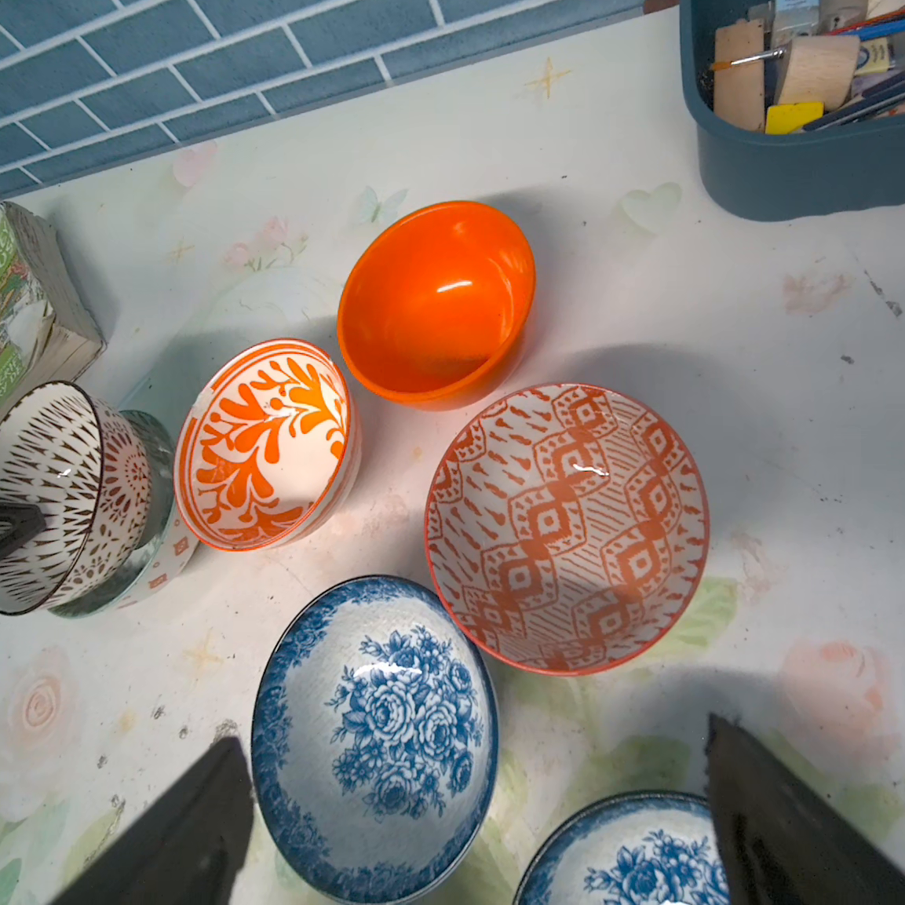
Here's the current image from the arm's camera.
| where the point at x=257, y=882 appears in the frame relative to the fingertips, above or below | below |
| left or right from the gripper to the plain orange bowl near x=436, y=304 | left |
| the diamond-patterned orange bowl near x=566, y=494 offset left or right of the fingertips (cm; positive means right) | 5.0 |
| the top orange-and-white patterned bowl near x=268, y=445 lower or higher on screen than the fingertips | higher |
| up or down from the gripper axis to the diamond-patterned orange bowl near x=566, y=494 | down |
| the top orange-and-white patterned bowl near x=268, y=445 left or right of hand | left |
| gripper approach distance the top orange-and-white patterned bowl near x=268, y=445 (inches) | 9.1 |
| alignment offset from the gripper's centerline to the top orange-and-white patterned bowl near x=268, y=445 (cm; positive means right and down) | (-12.5, 5.7) |
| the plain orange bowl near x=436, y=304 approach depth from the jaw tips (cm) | 26.4 |
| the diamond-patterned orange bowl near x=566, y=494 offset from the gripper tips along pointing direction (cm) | 17.1 |
